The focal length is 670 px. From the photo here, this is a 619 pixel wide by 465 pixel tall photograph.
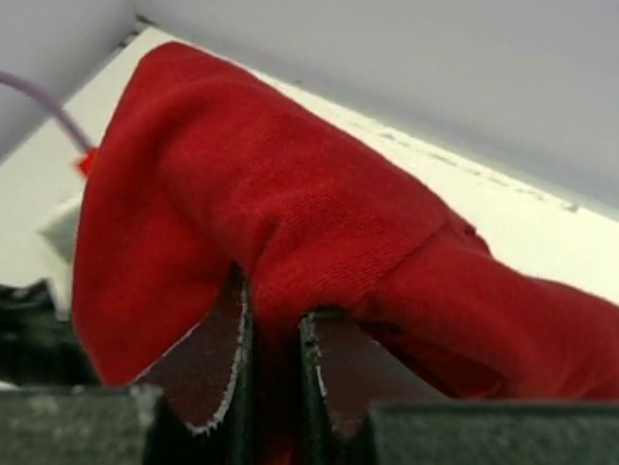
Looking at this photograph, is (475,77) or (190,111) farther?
(475,77)

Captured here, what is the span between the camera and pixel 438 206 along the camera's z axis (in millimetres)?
142

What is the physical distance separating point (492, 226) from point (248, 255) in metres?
0.670

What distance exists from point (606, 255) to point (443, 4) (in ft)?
1.049

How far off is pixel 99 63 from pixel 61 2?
0.423 feet

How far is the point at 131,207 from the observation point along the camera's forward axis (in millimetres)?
154

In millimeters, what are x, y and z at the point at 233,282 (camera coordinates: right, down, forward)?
(-15, 10, 131)

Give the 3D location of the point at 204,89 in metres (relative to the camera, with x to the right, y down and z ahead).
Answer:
(-0.024, -0.033, 0.149)

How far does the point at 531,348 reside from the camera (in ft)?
0.444

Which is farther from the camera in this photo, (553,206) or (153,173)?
(553,206)

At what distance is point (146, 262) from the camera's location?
0.506 ft

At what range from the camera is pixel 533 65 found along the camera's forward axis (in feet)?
2.206

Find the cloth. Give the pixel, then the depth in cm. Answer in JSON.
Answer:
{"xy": [241, 184], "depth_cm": 13.3}

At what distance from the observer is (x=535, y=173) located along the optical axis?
789 millimetres

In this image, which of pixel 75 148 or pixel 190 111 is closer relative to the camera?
pixel 190 111

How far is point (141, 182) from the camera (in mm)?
152

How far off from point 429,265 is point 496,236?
65.5 centimetres

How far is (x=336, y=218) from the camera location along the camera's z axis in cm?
12.4
